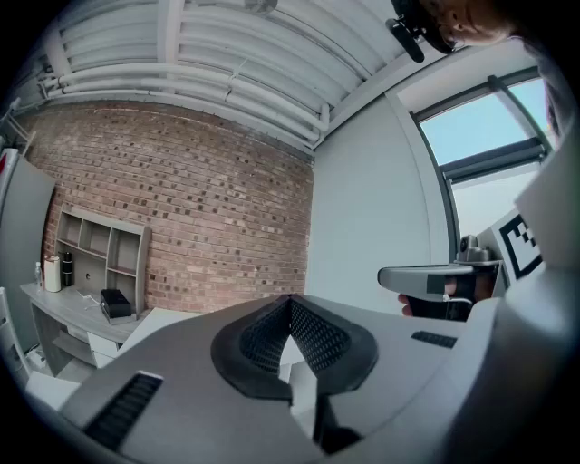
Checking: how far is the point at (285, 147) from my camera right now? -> That's 140 centimetres.
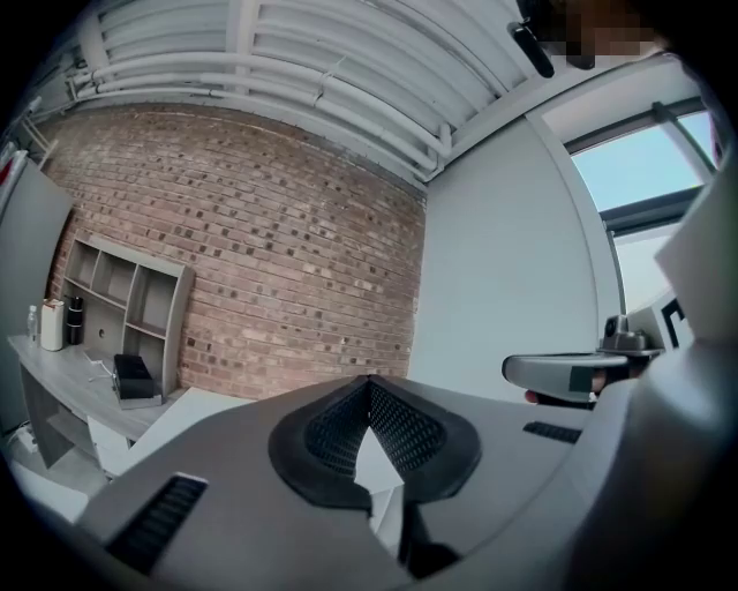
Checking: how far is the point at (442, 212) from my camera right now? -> That's 128 centimetres.
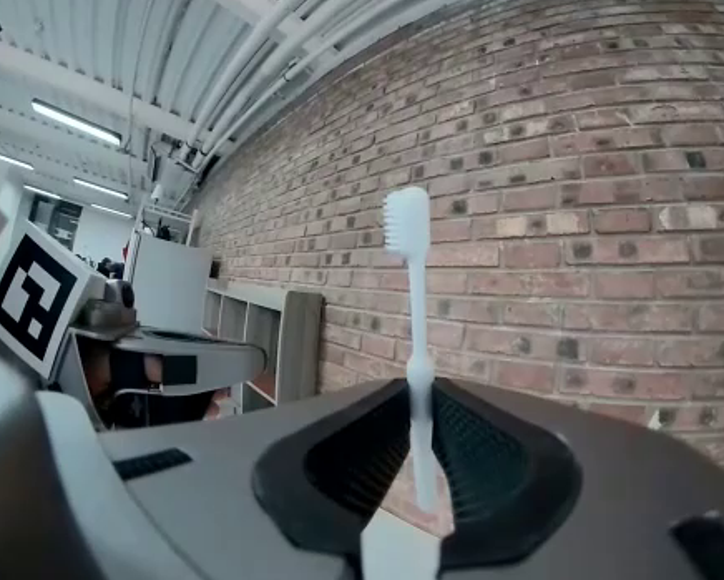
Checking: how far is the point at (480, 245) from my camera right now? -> That's 47 centimetres.
